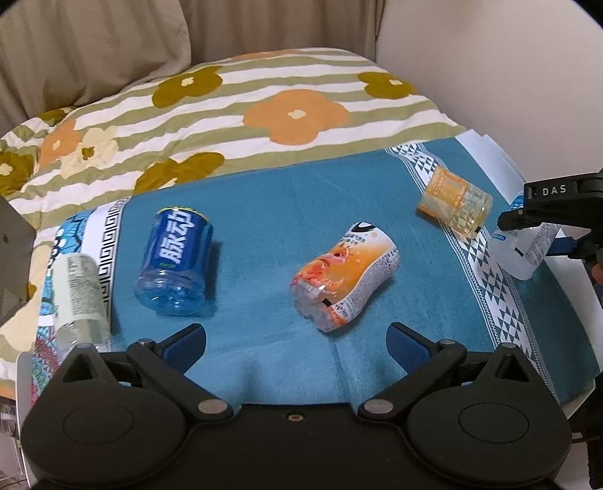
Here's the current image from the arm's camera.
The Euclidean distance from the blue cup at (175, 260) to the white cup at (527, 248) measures 32.1 cm.
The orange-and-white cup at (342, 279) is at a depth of 20.7 cm.
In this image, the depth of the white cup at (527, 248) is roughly 20.0 cm.
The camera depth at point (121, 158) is 65.6 cm.
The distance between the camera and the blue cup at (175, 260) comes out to 21.7 cm.
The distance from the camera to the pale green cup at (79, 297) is 20.2 cm.
